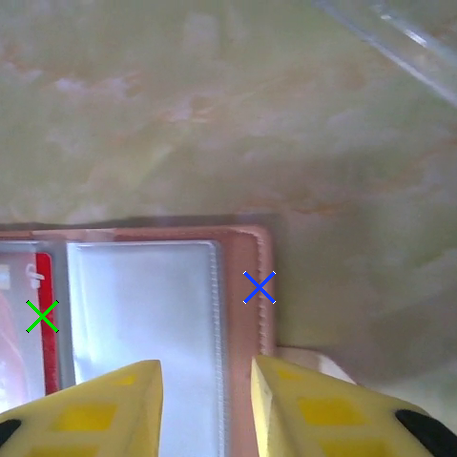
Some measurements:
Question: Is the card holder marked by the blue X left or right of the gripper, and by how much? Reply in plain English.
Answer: The left/right gap between the gripper fingers and the card holder marked by the blue X measures 0.019 m right.

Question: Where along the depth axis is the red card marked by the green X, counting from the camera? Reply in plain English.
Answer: Looking through the camera, the red card marked by the green X is about 0.161 m away.

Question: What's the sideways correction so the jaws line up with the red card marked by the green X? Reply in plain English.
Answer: Measured left/right from the fingertips, the red card marked by the green X sits 0.070 m left.

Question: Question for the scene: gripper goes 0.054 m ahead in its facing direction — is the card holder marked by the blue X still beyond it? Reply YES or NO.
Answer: NO

